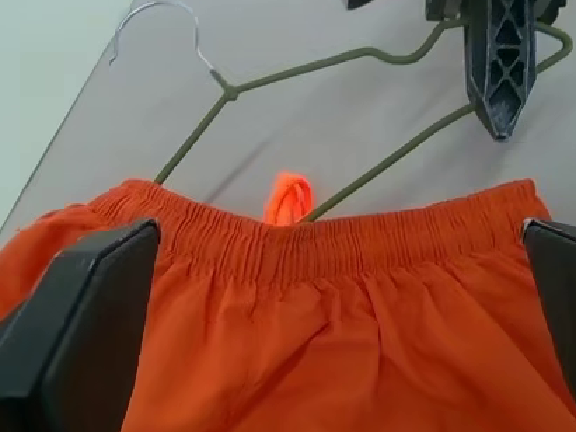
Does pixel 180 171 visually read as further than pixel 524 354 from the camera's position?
Yes

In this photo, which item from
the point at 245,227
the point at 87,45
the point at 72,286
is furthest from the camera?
the point at 87,45

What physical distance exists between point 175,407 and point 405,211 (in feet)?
0.441

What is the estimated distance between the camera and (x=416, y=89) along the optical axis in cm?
32.4

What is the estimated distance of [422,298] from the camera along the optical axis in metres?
0.237

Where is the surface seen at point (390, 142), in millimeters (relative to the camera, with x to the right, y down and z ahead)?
(57, -41, 306)

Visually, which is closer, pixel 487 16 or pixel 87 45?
pixel 487 16

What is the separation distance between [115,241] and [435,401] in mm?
167

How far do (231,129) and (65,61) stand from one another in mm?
185

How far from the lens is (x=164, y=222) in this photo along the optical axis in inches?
10.99

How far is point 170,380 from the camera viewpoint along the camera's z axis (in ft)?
0.789

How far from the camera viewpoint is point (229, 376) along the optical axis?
9.27 inches

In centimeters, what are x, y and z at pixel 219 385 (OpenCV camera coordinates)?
(-2.9, 7.2, 23.4)

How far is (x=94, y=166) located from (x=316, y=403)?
0.218 meters

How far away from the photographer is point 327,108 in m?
0.331

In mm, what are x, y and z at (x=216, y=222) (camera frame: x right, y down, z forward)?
(-35, 3, 275)

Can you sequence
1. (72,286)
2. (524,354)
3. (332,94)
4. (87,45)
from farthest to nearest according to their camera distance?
(87,45) → (332,94) → (524,354) → (72,286)

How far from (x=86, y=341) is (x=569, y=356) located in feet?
0.248

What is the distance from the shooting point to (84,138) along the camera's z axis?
0.373 m

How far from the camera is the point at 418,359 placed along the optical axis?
0.224 m

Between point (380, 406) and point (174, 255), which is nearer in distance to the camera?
point (380, 406)

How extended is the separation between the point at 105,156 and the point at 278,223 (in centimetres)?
14.4

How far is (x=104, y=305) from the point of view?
7.6cm
